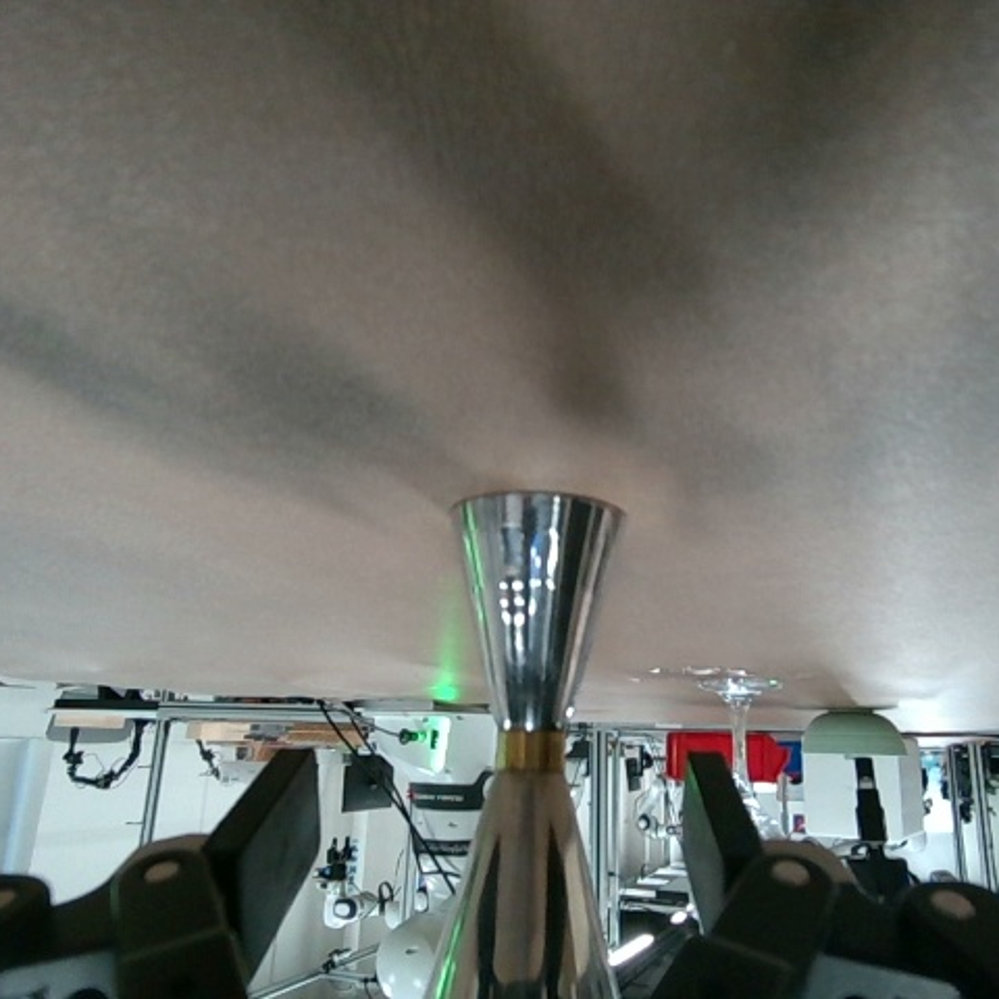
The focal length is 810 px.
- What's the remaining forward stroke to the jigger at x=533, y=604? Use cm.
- 1.5 cm.
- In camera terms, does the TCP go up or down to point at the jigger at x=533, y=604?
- Up.
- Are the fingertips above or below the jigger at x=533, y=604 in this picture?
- Below.
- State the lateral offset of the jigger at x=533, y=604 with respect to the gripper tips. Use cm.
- 0.7 cm to the right.
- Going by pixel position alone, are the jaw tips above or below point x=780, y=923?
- Above.
